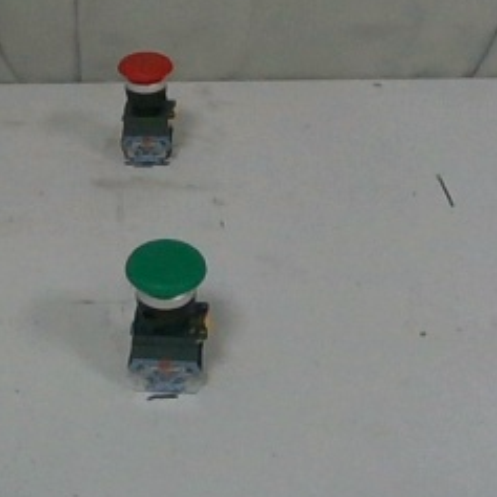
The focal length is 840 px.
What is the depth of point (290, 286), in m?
0.49
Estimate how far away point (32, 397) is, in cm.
42.5
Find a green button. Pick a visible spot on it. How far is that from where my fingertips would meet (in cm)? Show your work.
Where the fingertips would meet: pixel (199, 319), depth ≈ 10.0 cm
Green button: pixel (166, 269), depth ≈ 39.4 cm
Ahead = object depth − fingertip depth = 39.4 − 10.0 = 29.4 cm
Right of the fingertips ≈ 0.8 cm
Down from the fingertips ≈ 4.2 cm
Straight-line distance = √(ahead² + right² + down²) = √(29.4² + 0.8² + 4.2²) = 29.7 cm
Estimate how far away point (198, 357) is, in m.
0.41
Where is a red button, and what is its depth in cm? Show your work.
Position in the image: (143, 68)
Edge pixels: (118, 68), (173, 68)
Size in pixels = 173 − 118 = 55 px
Physical size ≈ 3.8 cm
Depth = focal length × physical size ÷ size in pixels = 840 × 3.8 ÷ 55 = 58.0 cm
